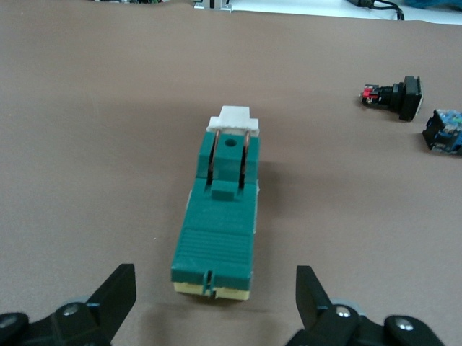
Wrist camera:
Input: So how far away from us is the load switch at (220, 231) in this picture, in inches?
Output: 6.5 inches
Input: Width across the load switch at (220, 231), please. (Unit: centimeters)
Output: 4.5 centimeters
